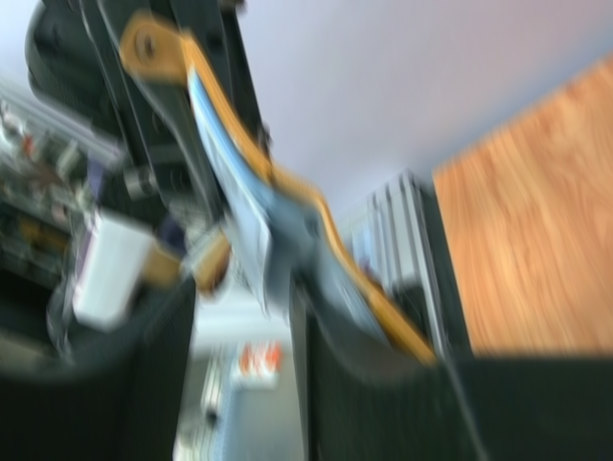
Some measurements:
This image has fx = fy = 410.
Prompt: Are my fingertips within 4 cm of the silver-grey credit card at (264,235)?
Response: Yep.

